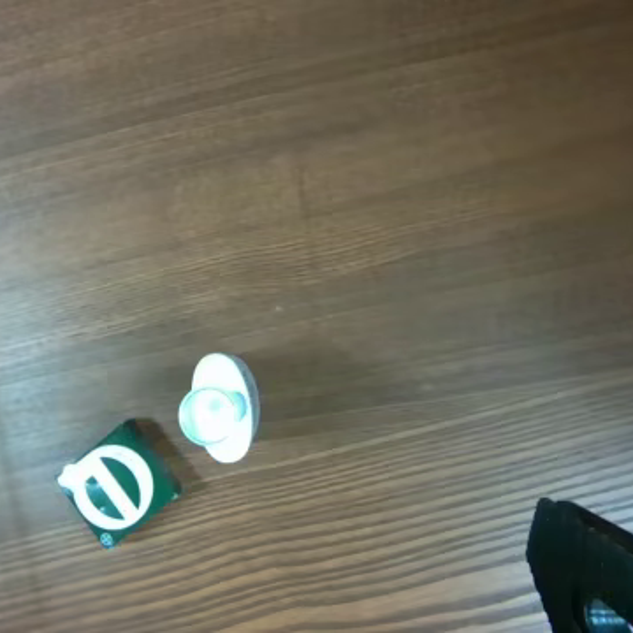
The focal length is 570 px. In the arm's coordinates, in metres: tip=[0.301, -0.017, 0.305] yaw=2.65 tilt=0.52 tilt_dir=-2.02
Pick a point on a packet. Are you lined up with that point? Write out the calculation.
Packet: pixel (118, 484)
Going straight down, the gripper lands at: (282, 404)
Error right in the image ~ -0.109 m
Error up in the image ~ -0.054 m
Image right, in the arm's axes = (cos(yaw), sin(yaw)) = (cos(2.65), sin(2.65)) = (-0.882, 0.472)
Image up, in the arm's axes = (-sin(yaw), cos(yaw)) = (-0.472, -0.882)
Move = error right * image right + error up * image up = -0.109 * (-0.882, 0.472) + (-0.054) * (-0.472, -0.882) = (0.122, -0.004) m
Target = tip + move = (0.301, -0.017) + (0.122, -0.004) = (0.423, -0.021) m
Distance to move = sqrt(0.122**2 + (-0.004)**2) = 0.122 m
Lined up (within 0.02 m)? 0.122 >= 0.02, so no
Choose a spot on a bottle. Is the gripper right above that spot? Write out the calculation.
Bottle: pixel (220, 408)
Going straight down, the gripper lands at: (282, 404)
Error right in the image ~ -0.030 m
Error up in the image ~ 0.005 m
Image right, in the arm's axes = (cos(yaw), sin(yaw)) = (cos(2.65), sin(2.65)) = (-0.882, 0.472)
Image up, in the arm's axes = (-sin(yaw), cos(yaw)) = (-0.472, -0.882)
Move = error right * image right + error up * image up = -0.030 * (-0.882, 0.472) + 0.005 * (-0.472, -0.882) = (0.024, -0.019) m
Target = tip + move = (0.301, -0.017) + (0.024, -0.019) = (0.325, -0.036) m
Distance to move = sqrt(0.024**2 + (-0.019)**2) = 0.031 m
Lined up (within 0.02 m)? 0.031 >= 0.02, so no
